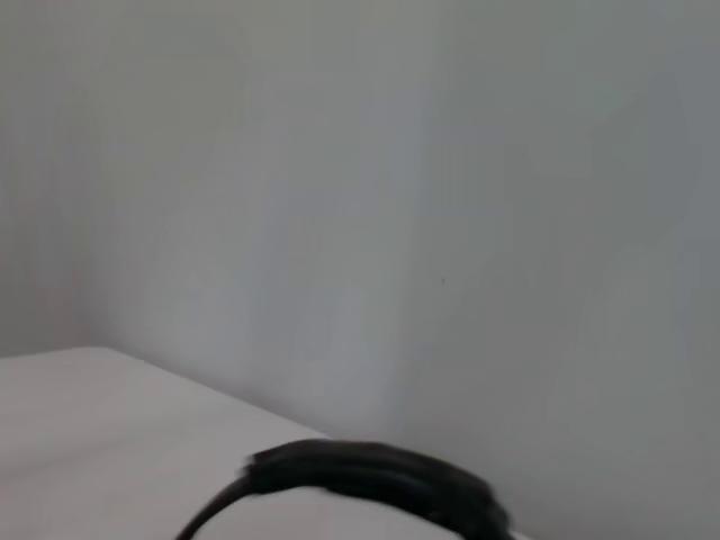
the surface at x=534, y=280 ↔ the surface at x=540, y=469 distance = 13.5 centimeters.
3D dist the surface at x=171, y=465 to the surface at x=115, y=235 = 36.8 centimeters.
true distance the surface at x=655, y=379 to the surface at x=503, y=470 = 13.4 centimeters.
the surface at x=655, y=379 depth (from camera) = 43.1 centimeters.
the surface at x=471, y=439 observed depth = 51.8 centimeters.
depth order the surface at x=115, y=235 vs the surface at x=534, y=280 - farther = The surface at x=115, y=235.
